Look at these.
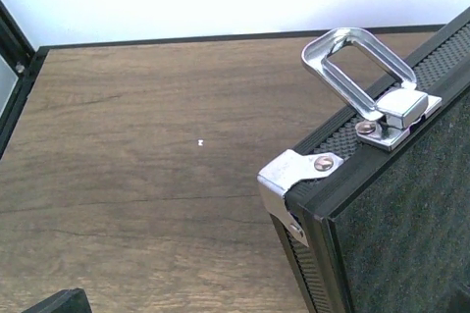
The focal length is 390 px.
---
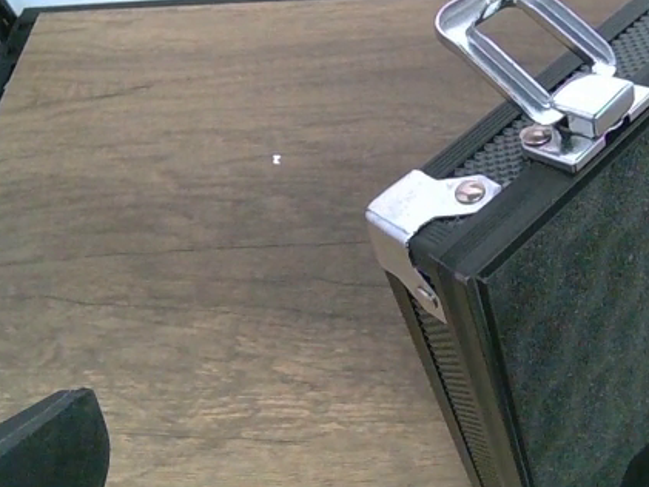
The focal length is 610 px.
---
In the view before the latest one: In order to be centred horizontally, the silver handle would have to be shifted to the left.
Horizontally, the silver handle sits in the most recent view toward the right.
